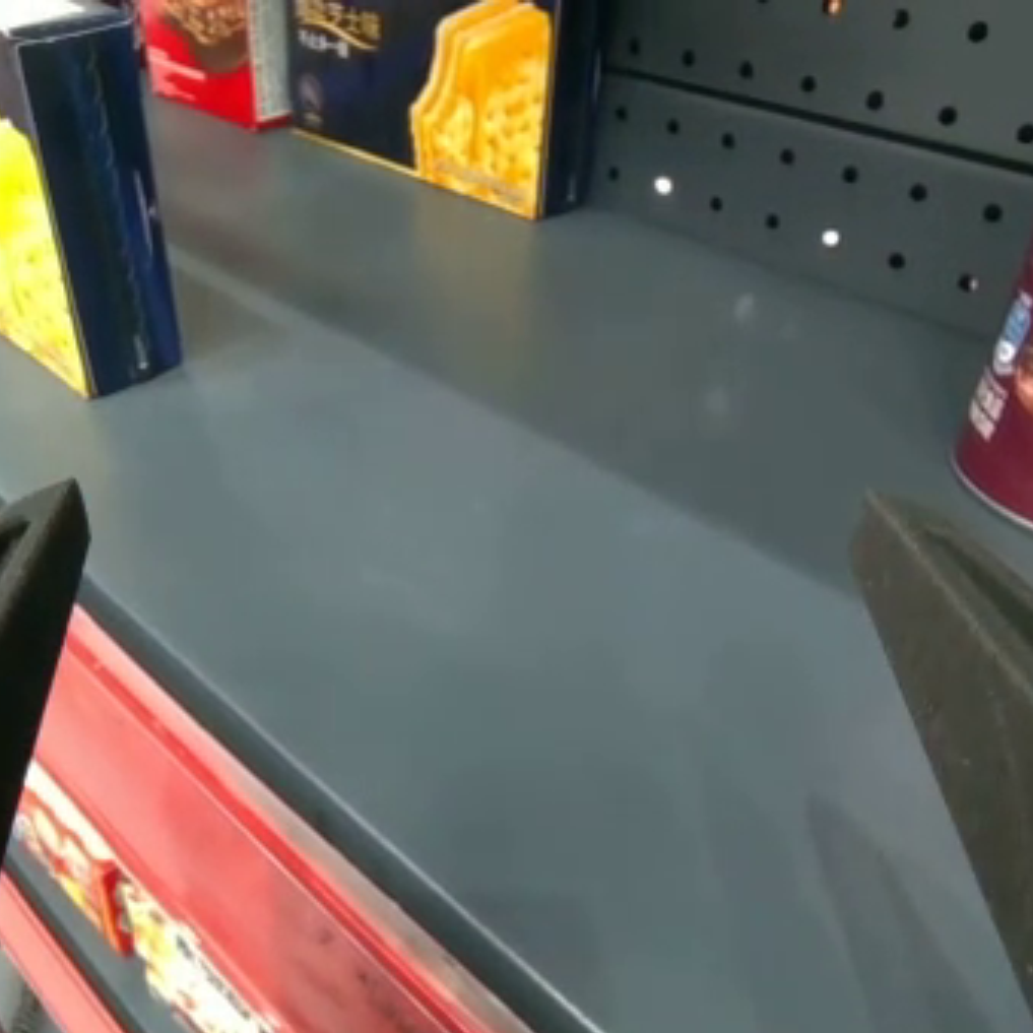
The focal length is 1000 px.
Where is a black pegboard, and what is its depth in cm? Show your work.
Location: (809, 169)
Opposite edges: (797, 276), (832, 128)
Apparent span = sqrt((832 - 797)**2 + (276 - 128)**2) = 152 px
True span ~ 5.6 cm
Depth = focal length * true span / apparent span = 1000 * 5.6 / 152 = 36.8 cm
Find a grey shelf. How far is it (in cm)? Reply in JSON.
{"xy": [440, 336], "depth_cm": 35.9}
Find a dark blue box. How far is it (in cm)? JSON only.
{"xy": [28, 184], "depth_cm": 27.3}
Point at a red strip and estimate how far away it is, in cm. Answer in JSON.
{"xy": [196, 775], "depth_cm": 21.5}
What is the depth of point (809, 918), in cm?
19.4
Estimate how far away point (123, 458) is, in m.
0.297
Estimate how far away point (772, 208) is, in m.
0.400
